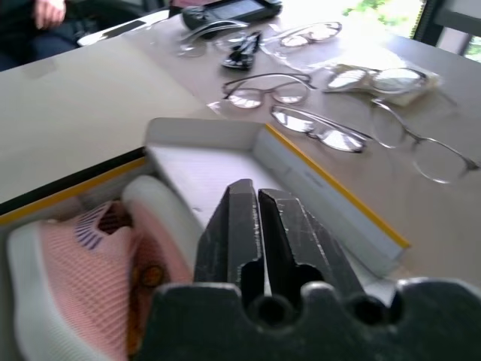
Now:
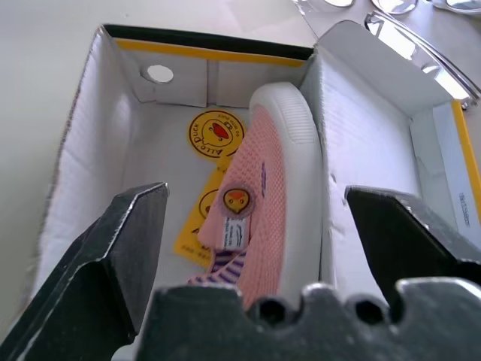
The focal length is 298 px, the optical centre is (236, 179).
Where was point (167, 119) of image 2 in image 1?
hidden
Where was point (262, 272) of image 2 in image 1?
hidden
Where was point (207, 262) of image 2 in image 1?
hidden
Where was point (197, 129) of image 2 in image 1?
hidden
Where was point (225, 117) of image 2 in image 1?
hidden
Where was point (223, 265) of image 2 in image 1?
hidden
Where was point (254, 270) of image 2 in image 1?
hidden
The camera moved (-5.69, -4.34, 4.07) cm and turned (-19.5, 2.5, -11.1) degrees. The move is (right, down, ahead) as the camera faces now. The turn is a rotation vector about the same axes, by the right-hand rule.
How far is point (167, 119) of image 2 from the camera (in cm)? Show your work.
In image 1: hidden, so can't triangulate
Depth by eye ≈ 22.7 cm
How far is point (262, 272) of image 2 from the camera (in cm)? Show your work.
In image 1: hidden, so can't triangulate
Depth by eye ≈ 14.9 cm
